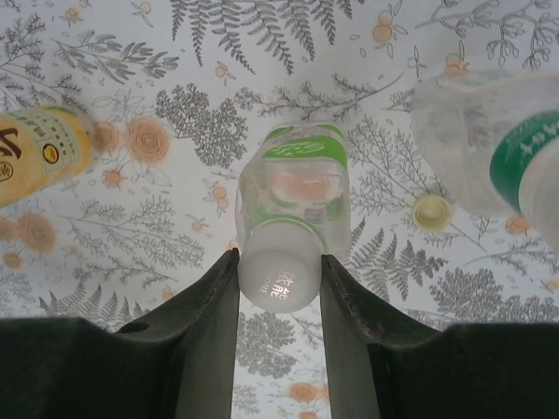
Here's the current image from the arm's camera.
**What's the depth of the loose pale cap located at column 433, row 211 in this frame, in centimeters? Just the number.**
30.3

**Which is closer to where the photo was taken from, the point at column 300, row 315 or the point at column 323, row 92?**
point at column 323, row 92

**Distance from the loose pale cap located at column 433, row 211 to the point at column 323, row 92, in centimeters? Just the number.**
13.3

**depth from camera for the point at column 384, row 161
In centimeters, please. Just the number.**
29.5

**Depth reading at the point at column 408, row 111, in centimeters? Just the number.**
27.8

**distance from camera to the point at column 436, row 29, in centimeters? Just the number.**
25.5

